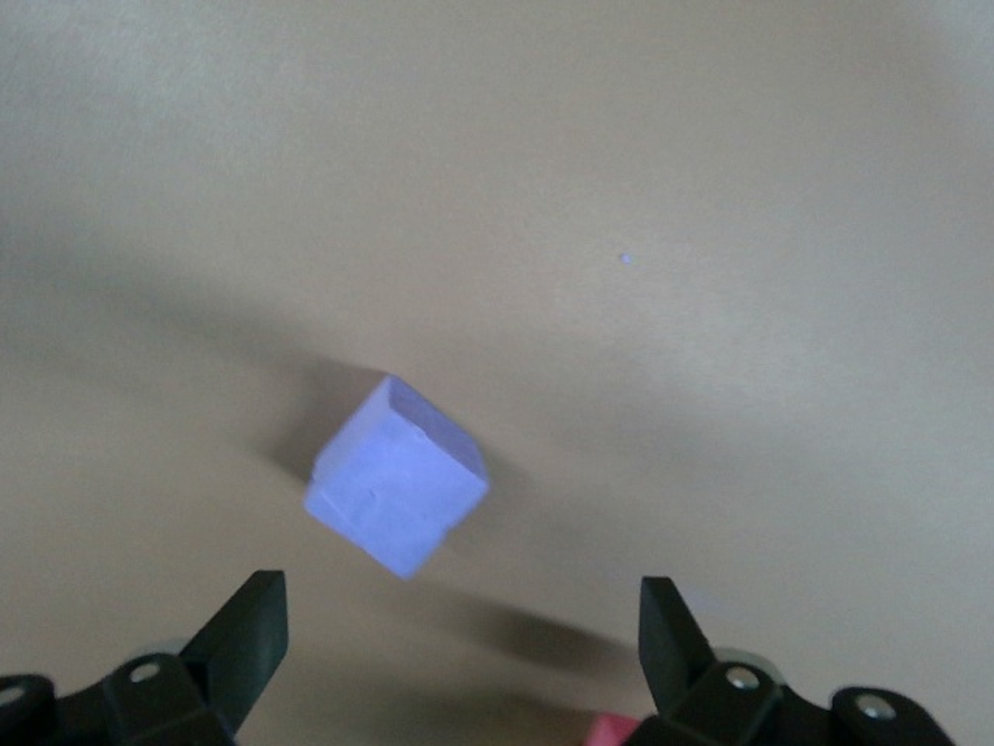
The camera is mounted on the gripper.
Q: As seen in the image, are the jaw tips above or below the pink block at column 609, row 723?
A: above
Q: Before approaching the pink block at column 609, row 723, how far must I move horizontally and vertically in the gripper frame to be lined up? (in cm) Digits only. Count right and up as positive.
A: 7.8, -17.2
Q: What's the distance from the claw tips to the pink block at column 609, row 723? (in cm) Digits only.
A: 27.4
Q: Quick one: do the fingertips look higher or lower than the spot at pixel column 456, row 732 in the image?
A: higher
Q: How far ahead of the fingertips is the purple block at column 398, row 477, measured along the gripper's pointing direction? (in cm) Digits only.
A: 9.9
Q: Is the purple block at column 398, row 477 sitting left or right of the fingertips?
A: left
